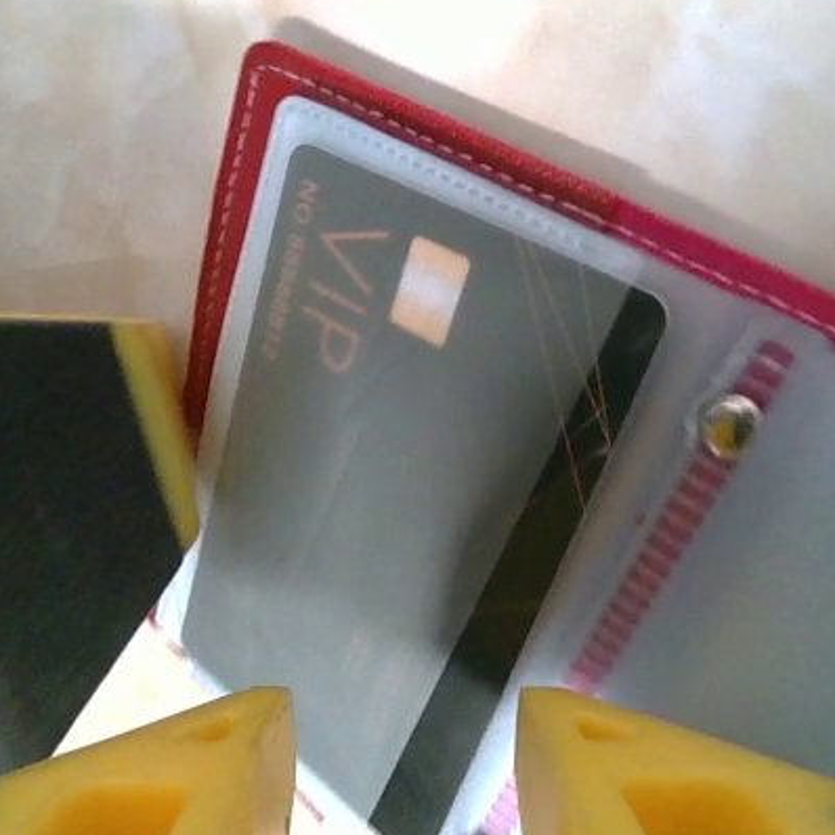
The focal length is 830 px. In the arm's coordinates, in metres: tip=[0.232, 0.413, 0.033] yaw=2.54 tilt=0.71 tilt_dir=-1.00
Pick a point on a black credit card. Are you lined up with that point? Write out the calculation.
Black credit card: at (439, 380)
Where the gripper would land if lowered straight down: (509, 653)
Error right in the image ≈ -0.011 m
Error up in the image ≈ 0.036 m
Image right, in the arm's axes = (cos(yaw), sin(yaw)) = (cos(2.54), sin(2.54)) = (-0.824, 0.566)
Image up, in the arm's axes = (-sin(yaw), cos(yaw)) = (-0.566, -0.824)
Move = error right * image right + error up * image up = -0.011 * (-0.824, 0.566) + 0.036 * (-0.566, -0.824) = (-0.011, -0.036) m
Goal = tip + move = (0.232, 0.413) + (-0.011, -0.036) = (0.221, 0.377) m
Length of the move = sqrt((-0.011)^2 + (-0.036)^2) = 0.038 m
Lined up (within 0.02 m)? 0.038 >= 0.02, so no
